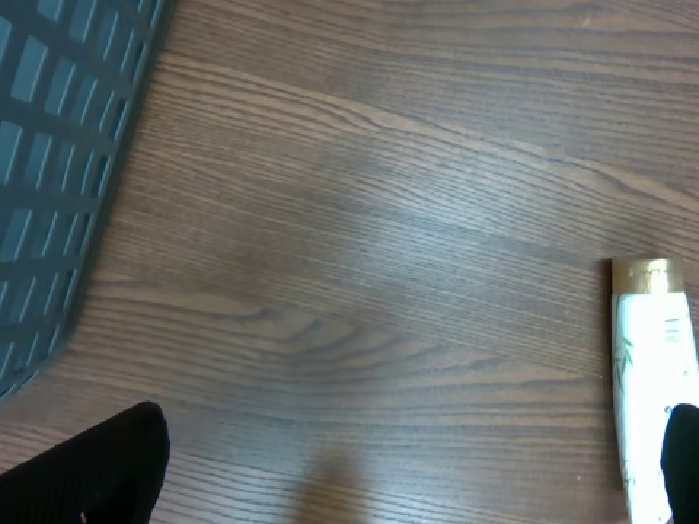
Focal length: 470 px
Ignoring left-right and up-down, how far ahead of the fingers along the gripper's pointing direction is the white tube at pixel [657, 373]?
0.192 metres
Estimate how far the grey plastic basket at pixel [48, 60] sits to the left or right of the gripper tips.
0.154 metres left
how far in front of the tool tip is the grey plastic basket at pixel [48, 60], along the approach
0.149 metres
The white tube at pixel [657, 373] - right of the hand or not?
yes
in the cam frame, jaws up or down toward the grey plastic basket at pixel [48, 60]
up
